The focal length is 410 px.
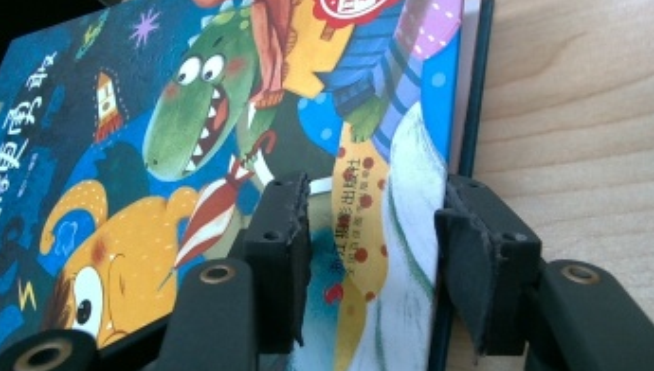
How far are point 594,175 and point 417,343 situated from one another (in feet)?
0.22

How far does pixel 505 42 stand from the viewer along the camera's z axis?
143mm

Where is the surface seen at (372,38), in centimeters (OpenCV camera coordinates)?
(1.2, -4.0, 11.0)

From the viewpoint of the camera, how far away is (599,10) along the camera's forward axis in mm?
126

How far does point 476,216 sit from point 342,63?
61mm

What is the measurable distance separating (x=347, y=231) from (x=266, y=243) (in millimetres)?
29

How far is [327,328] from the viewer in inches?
3.53

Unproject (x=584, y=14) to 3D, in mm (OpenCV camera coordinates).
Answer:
(84, -56, 129)

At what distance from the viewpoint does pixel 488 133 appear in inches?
5.10

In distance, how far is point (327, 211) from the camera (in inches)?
3.89

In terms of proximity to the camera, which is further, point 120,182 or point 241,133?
point 120,182

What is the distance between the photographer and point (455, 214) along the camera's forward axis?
0.258 ft

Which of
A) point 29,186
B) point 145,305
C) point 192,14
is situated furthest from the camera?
point 29,186

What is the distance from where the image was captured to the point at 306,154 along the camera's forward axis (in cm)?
10.9

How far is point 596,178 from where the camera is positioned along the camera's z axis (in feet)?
0.34

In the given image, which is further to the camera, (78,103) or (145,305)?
(78,103)

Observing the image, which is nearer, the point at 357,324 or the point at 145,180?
the point at 357,324

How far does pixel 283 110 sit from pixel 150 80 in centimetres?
8.8

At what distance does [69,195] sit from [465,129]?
167 mm

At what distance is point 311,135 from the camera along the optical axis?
11.0 cm

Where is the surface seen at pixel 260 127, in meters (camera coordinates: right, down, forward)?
(-0.020, -0.018, 0.125)

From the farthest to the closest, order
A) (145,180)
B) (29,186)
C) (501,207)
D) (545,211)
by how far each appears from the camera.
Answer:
(29,186), (145,180), (545,211), (501,207)

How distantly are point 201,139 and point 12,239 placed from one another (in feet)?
0.40
